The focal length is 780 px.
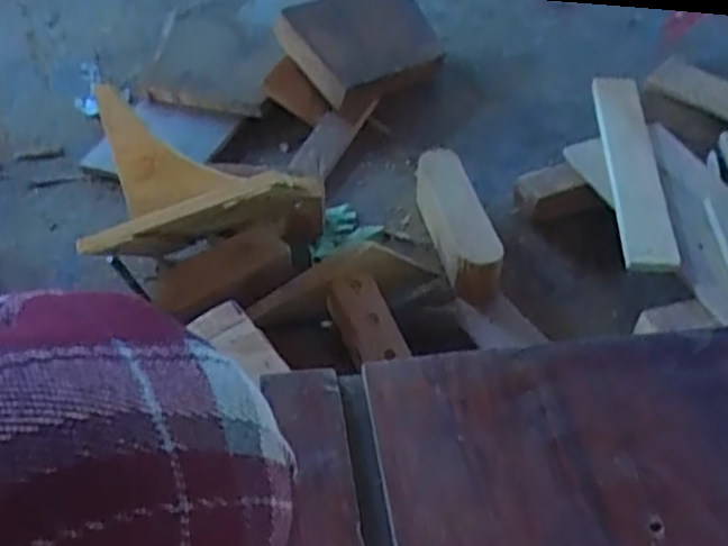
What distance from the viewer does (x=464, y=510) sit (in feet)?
1.512

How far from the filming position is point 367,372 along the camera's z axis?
55.2cm

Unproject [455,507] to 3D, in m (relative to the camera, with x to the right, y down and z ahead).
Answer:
(0.054, 0.139, 0.462)

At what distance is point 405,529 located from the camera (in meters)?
0.456

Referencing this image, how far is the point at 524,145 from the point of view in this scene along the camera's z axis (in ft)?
3.439

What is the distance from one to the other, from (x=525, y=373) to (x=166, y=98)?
698 millimetres

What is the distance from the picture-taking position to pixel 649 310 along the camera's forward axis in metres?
0.781

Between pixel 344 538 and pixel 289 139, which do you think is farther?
pixel 289 139

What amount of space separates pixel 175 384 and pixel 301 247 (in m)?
0.724

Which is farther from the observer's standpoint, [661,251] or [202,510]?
[661,251]

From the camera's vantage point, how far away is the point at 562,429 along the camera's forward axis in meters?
0.507

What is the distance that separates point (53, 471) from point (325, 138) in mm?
918

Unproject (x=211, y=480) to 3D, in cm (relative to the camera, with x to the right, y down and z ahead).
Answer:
(-3.5, 4.7, 17.8)

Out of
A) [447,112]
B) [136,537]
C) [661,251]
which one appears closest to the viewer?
[136,537]

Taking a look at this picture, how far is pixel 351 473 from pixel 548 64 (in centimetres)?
86.7

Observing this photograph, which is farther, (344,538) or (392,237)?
(392,237)

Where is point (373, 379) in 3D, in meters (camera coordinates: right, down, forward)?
(0.007, 0.074, 0.543)

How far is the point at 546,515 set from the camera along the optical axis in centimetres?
46.5

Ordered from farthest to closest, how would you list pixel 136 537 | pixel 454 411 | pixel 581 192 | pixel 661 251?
pixel 581 192 → pixel 661 251 → pixel 454 411 → pixel 136 537

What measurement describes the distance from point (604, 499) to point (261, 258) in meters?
0.464

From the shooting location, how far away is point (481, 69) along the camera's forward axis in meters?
1.171

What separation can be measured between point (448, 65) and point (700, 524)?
819mm

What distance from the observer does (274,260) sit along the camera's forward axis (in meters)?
0.838
